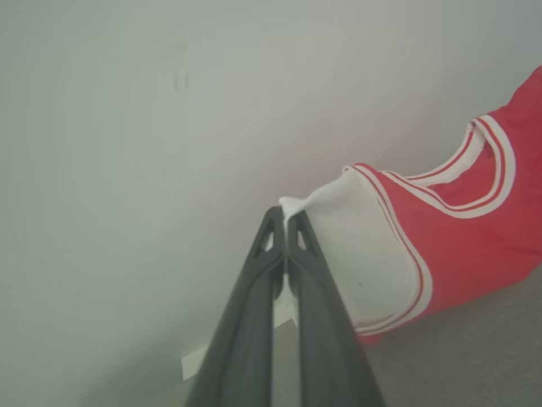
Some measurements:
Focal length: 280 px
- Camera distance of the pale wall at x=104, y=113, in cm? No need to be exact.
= 29
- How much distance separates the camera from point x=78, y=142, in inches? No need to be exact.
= 12
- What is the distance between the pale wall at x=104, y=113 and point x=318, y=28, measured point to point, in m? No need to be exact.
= 0.24
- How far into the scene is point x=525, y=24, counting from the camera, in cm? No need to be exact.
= 33
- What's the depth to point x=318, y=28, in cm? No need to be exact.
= 28
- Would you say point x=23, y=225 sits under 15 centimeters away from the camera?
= no
